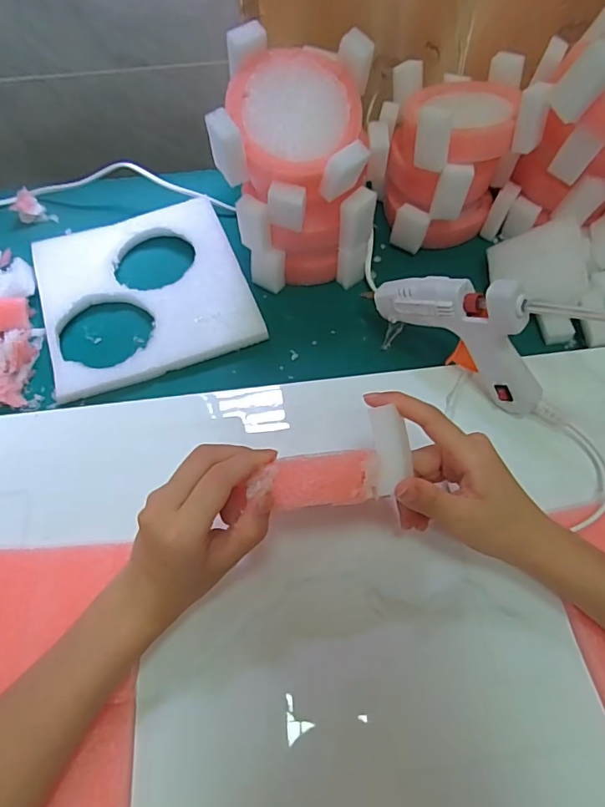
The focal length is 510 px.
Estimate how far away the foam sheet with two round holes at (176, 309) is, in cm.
45.9
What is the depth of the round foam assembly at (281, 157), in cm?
41.6
